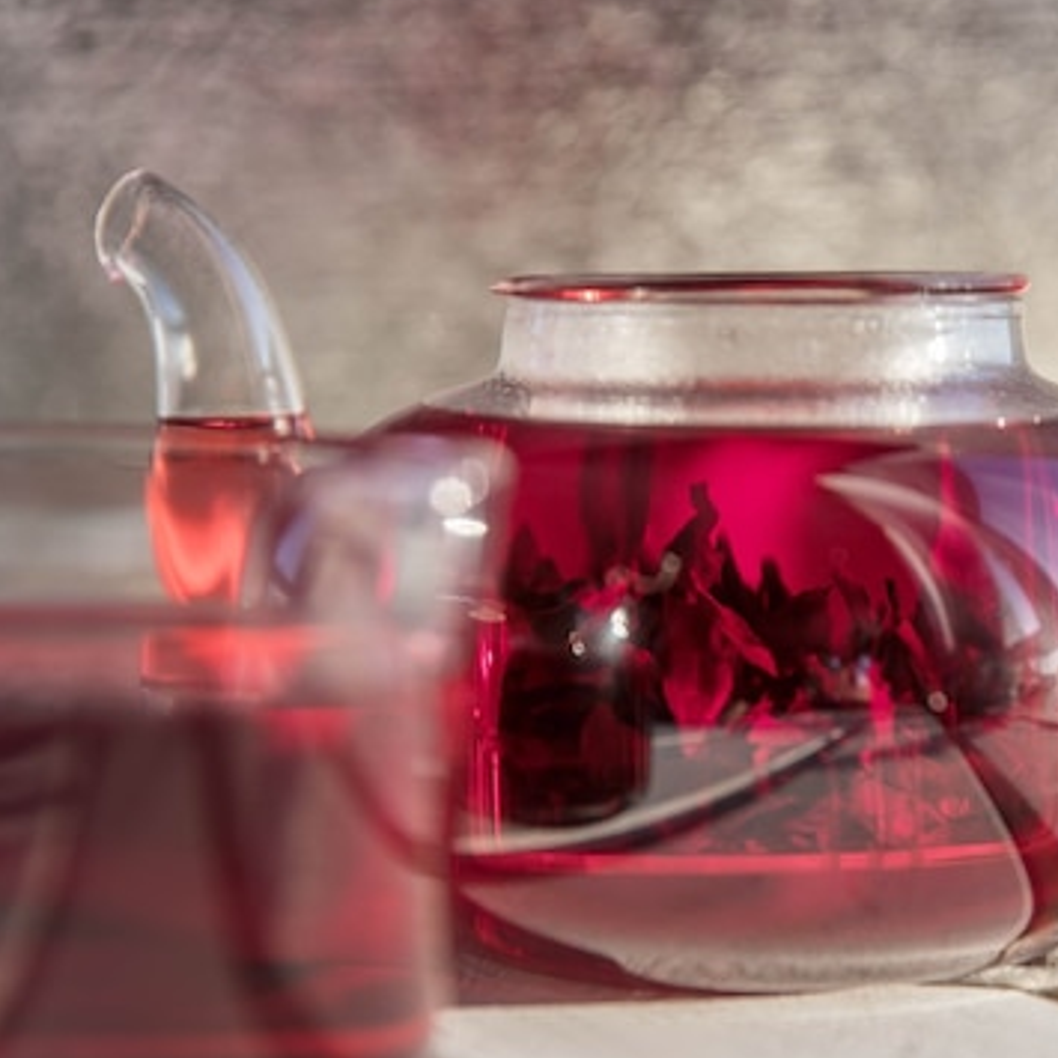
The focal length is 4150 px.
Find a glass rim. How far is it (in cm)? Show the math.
Pixel: (761, 284)
Edges: (493, 290), (1029, 284)
Apparent size = √((1029 - 493)² + (290 - 284)²) = 536 px
Real size ≈ 7.4 cm
Distance from the camera = focal length × real size / apparent size = 4150 × 7.4 / 536 = 57.3 cm
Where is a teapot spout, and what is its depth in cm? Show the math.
Pixel: (201, 311)
Edges: (120, 180), (278, 433)
Apparent size = √((278 - 120)² + (433 - 180)²) = 298 px
Real size ≈ 4.5 cm
Distance from the camera = focal length × real size / apparent size = 4150 × 4.5 / 298 = 62.7 cm
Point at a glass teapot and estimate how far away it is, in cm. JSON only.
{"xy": [827, 615], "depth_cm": 55.1}
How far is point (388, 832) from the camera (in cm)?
50.0
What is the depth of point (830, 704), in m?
0.550
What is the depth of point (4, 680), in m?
0.480
